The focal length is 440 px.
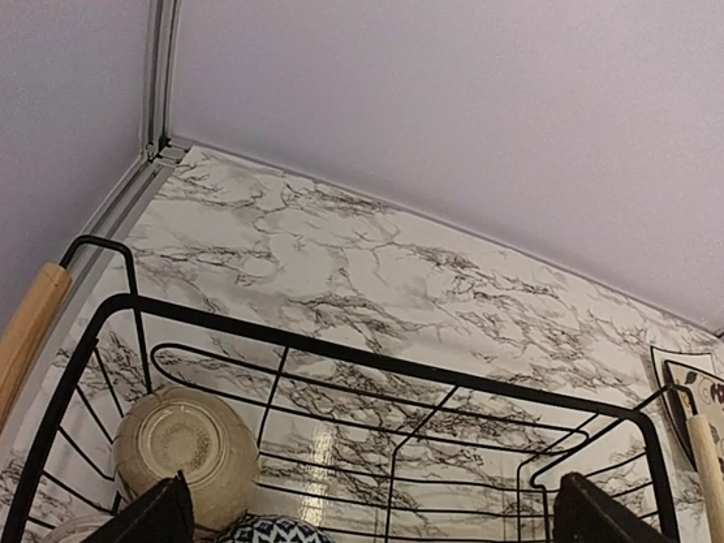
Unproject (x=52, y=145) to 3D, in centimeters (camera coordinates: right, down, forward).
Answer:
(-31.3, -12.9, 35.8)

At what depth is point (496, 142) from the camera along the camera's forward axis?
0.555m

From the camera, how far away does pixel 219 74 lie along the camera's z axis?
0.525 meters

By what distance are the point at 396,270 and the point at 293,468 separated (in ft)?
0.910

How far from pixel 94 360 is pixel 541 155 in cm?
58.6

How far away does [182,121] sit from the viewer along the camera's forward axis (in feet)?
1.899

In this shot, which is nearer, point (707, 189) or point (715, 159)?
point (715, 159)

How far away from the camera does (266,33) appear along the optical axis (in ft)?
1.579

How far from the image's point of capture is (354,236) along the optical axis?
22.01 inches

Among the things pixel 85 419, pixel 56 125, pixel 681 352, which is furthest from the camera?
pixel 681 352

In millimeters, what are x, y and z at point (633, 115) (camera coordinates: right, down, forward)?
(364, -212, 488)

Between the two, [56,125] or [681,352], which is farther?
[681,352]

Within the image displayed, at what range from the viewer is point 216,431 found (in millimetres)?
266

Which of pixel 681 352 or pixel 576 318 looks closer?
pixel 576 318

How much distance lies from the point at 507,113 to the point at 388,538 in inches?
19.79

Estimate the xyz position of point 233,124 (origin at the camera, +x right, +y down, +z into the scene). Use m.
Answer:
(-0.181, -0.207, 0.579)

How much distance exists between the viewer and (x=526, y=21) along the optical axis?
43.4cm

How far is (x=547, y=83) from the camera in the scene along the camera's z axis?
1.590 ft

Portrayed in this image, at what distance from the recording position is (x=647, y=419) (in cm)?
30.6

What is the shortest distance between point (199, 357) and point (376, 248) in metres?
0.265

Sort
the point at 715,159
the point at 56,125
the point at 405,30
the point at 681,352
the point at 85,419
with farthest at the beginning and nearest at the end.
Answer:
the point at 681,352
the point at 715,159
the point at 405,30
the point at 56,125
the point at 85,419

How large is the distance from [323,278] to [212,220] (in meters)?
0.150

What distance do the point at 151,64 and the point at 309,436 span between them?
0.494 metres
